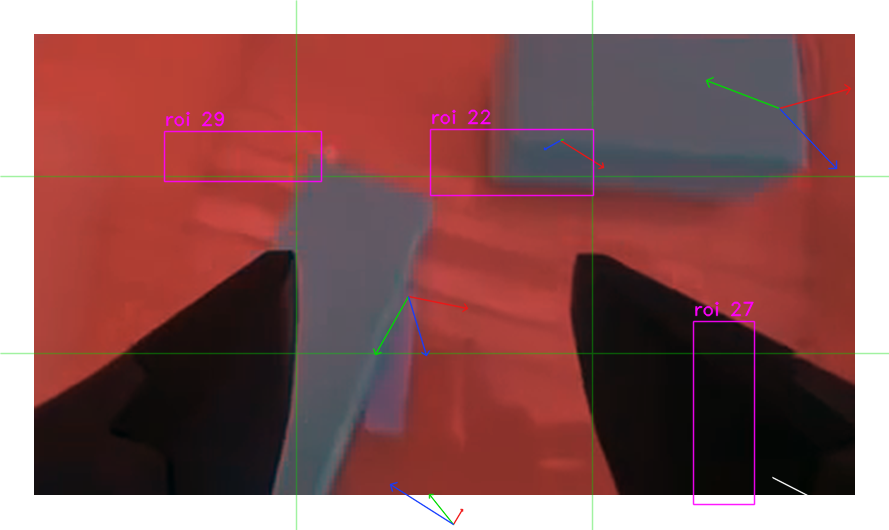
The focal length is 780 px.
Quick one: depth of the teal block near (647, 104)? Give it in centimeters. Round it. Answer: 17 centimeters.
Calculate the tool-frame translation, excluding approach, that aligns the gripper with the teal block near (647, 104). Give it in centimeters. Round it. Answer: Right: 5 centimeters, up: 1 centimeter.
